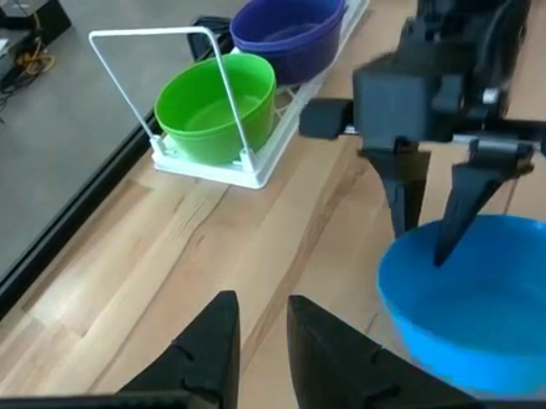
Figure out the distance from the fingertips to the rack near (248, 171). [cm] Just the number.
29.8
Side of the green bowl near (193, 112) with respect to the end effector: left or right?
left
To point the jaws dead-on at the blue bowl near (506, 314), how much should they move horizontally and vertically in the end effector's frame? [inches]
right: 6.3 and down: 3.0
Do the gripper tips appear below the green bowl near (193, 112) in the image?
yes
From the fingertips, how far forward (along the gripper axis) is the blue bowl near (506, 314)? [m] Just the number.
0.130
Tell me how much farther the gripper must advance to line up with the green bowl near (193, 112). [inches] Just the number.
14.6
